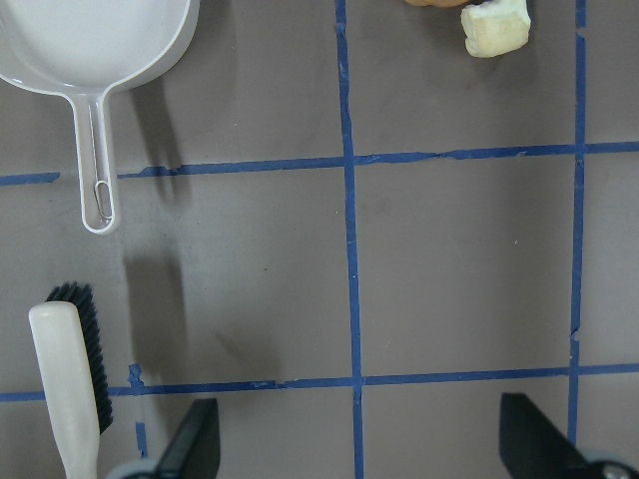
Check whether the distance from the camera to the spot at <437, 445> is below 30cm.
nope
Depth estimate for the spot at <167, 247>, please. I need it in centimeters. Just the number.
49.2
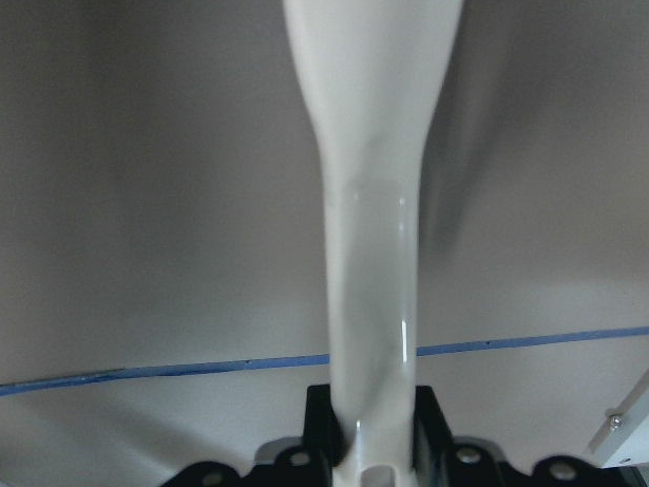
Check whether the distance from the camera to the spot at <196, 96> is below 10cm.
nope
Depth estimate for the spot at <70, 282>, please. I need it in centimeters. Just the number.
23.1
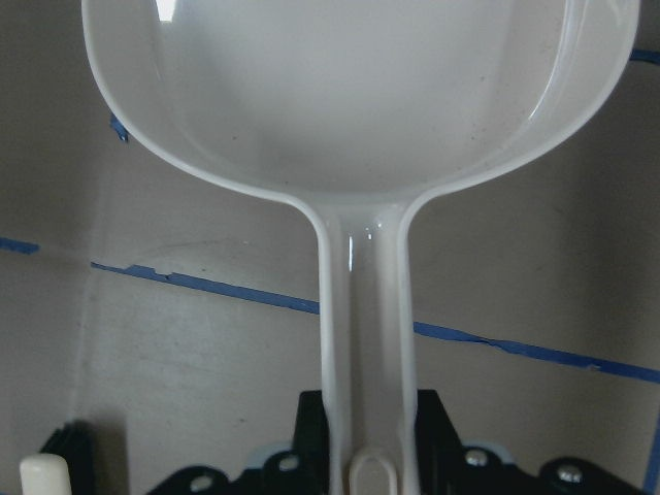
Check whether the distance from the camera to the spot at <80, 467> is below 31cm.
nope
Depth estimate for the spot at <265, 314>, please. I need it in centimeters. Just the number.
39.2
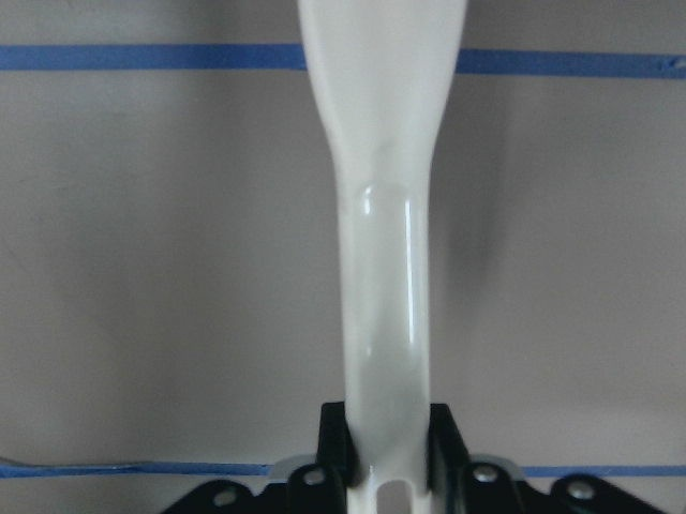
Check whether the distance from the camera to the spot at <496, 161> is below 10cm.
nope
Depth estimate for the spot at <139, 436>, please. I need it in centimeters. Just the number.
29.9
